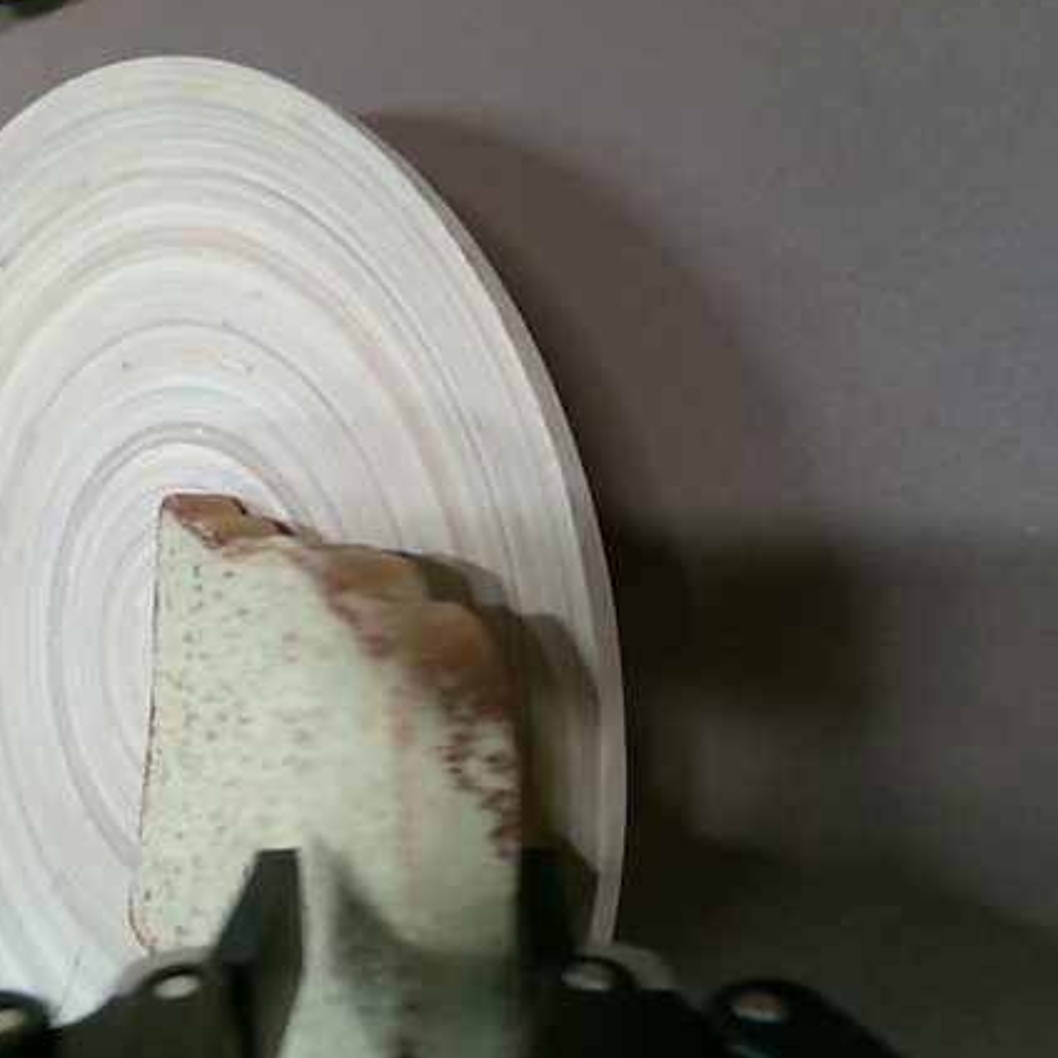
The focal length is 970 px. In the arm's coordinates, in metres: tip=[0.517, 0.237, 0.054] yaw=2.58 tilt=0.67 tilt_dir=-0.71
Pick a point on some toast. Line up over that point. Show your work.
Toast: at (325, 724)
Where the gripper would land: (404, 901)
Offset right in the image ~ -0.008 m
Offset up in the image ~ 0.032 m
Image right, in the arm's axes = (cos(yaw), sin(yaw)) = (cos(2.58), sin(2.58)) = (-0.846, 0.533)
Image up, in the arm's axes = (-sin(yaw), cos(yaw)) = (-0.533, -0.846)
Move = offset right * image right + offset up * image up = -0.008 * (-0.846, 0.533) + 0.032 * (-0.533, -0.846) = (-0.010, -0.031) m
Target = tip + move = (0.517, 0.237) + (-0.010, -0.031) = (0.507, 0.206) m
Distance to move = sqrt((-0.010)**2 + (-0.031)**2) = 0.033 m
Lined up before moving (within 0.02 m)? 0.033 >= 0.02, so no
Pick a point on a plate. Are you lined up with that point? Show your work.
Plate: at (113, 395)
Where the gripper would land: (404, 901)
Offset right in the image ~ -0.136 m
Offset up in the image ~ 0.102 m
Image right, in the arm's axes = (cos(yaw), sin(yaw)) = (cos(2.58), sin(2.58)) = (-0.846, 0.533)
Image up, in the arm's axes = (-sin(yaw), cos(yaw)) = (-0.533, -0.846)
Move = offset right * image right + offset up * image up = -0.136 * (-0.846, 0.533) + 0.102 * (-0.533, -0.846) = (0.061, -0.159) m
Target = tip + move = (0.517, 0.237) + (0.061, -0.159) = (0.578, 0.078) m
Distance to move = sqrt(0.061**2 + (-0.159)**2) = 0.170 m
Lined up (within 0.02 m)? 0.170 >= 0.02, so no
